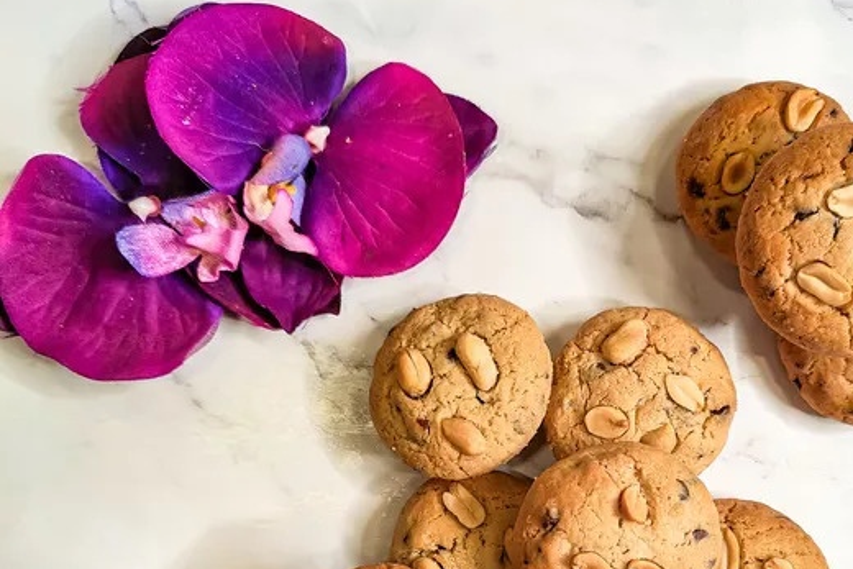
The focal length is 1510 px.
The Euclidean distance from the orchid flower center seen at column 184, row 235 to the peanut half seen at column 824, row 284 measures 16.3 cm.
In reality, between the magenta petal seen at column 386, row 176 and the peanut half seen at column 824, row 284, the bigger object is the magenta petal.
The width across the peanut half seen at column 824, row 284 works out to 0.8 cm.
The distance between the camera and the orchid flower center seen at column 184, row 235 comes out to 39.1 cm.
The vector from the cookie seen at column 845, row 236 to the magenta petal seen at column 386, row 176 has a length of 11.8 cm.
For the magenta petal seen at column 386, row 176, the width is 3.9 cm.
